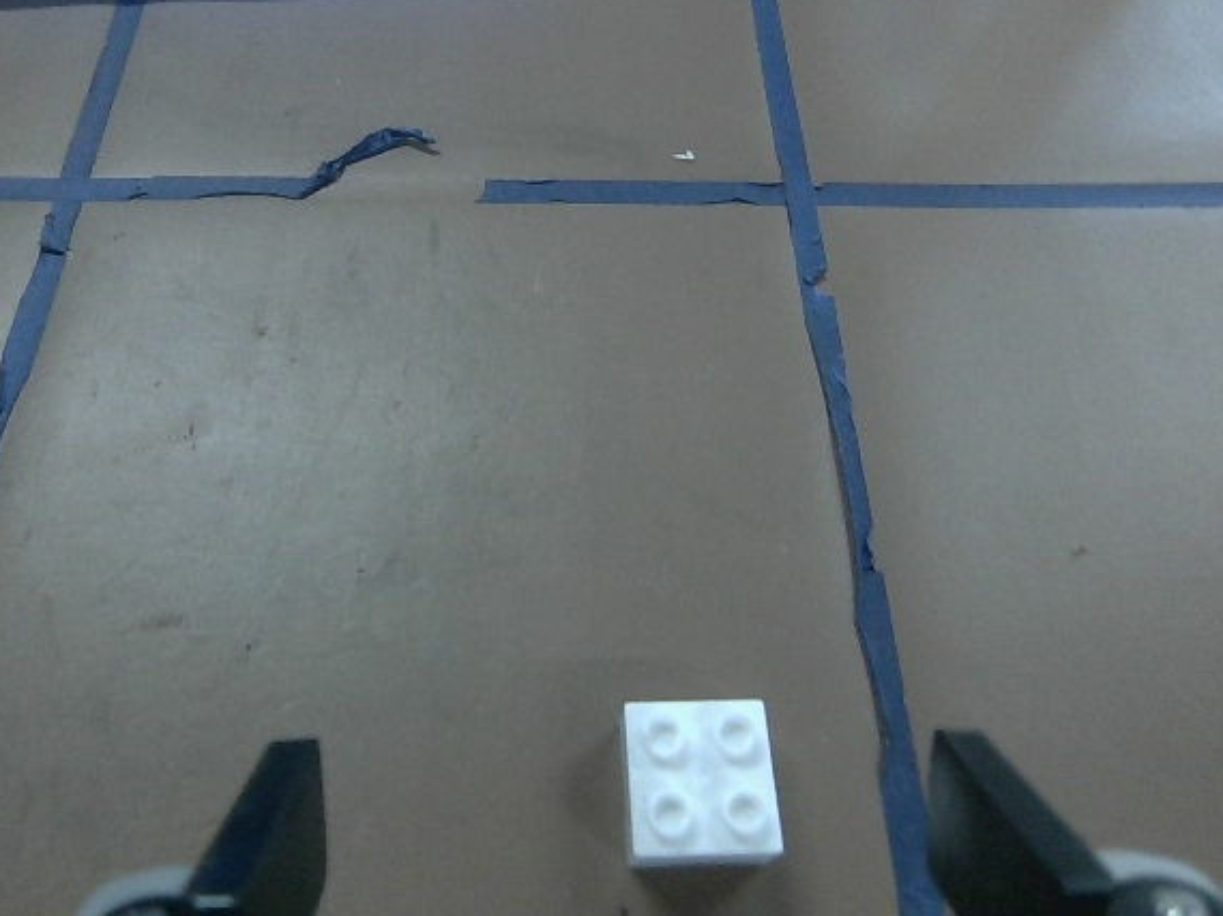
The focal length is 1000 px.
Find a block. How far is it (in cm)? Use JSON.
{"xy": [698, 756], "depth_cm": 21.7}
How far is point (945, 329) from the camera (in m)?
0.303
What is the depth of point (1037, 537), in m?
0.268
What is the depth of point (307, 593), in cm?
25.8
